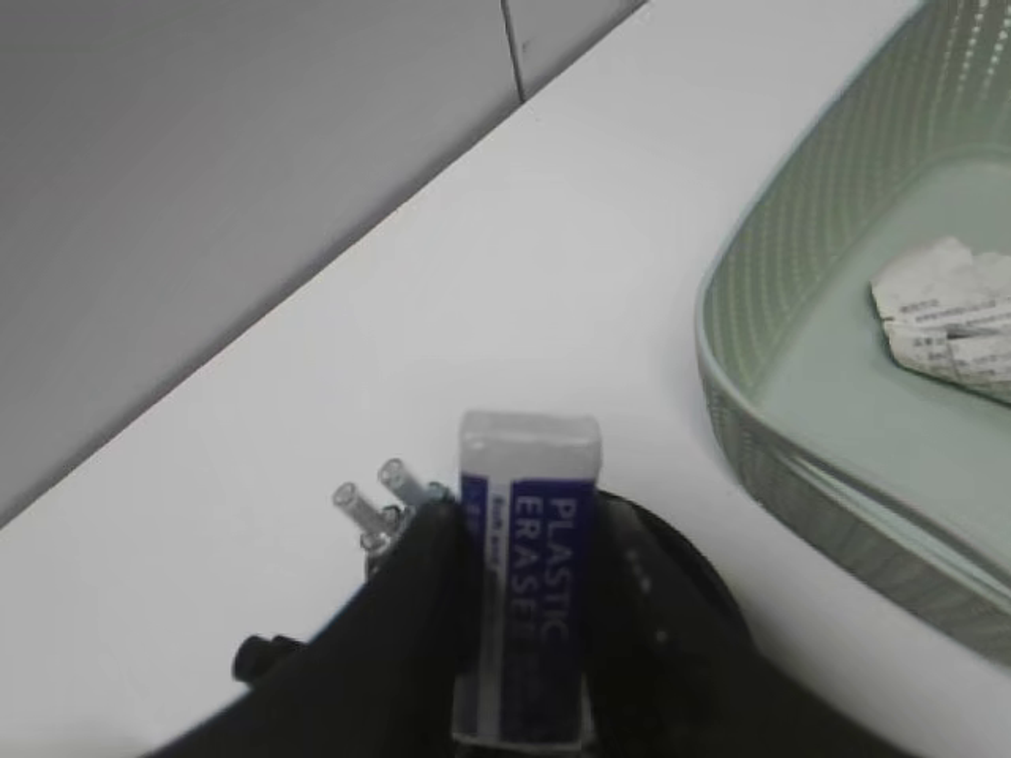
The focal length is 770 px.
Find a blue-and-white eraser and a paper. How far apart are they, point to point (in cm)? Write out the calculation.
Blue-and-white eraser: at (528, 466), depth ≈ 10.1 cm
Paper: at (942, 296), depth ≈ 26.2 cm
Offset across the image ≈ 14.7 cm
Depth offset = 26.2 - 10.1 = 16.1 cm
Total distance = sqrt(offset across the image^2 + depth offset^2) = sqrt(14.7^2 + 16.1^2) = 21.8 cm
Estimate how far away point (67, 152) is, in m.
0.250
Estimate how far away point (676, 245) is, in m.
0.316
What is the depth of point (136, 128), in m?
0.262
